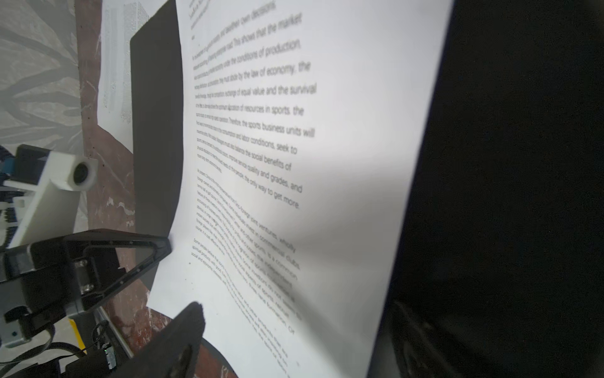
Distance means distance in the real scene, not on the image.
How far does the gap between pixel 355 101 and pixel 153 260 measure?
0.730ft

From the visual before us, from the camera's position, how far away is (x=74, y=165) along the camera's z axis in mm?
191

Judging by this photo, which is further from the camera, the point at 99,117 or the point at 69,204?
the point at 99,117

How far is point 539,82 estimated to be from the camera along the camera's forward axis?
6.6 centimetres

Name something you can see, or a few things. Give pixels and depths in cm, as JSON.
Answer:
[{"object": "white printed sheet", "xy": [326, 164], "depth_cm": 8.7}]

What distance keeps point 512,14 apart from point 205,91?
6.44 inches

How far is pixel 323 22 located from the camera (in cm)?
7.6

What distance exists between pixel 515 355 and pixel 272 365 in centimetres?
12.9

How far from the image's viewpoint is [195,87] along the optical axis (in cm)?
17.4

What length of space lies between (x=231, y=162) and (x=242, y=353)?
138mm

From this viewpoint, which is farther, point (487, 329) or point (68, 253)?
point (68, 253)

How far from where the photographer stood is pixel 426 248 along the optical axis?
86 millimetres

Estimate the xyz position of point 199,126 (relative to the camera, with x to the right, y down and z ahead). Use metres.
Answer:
(-0.076, -0.049, 0.173)

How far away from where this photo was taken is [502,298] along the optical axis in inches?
2.88

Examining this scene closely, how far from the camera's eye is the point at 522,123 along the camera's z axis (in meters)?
0.07

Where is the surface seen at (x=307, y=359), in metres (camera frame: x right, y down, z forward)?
(0.008, 0.092, 0.125)

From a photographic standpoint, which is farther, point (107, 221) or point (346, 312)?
point (107, 221)

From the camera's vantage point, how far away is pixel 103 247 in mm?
192
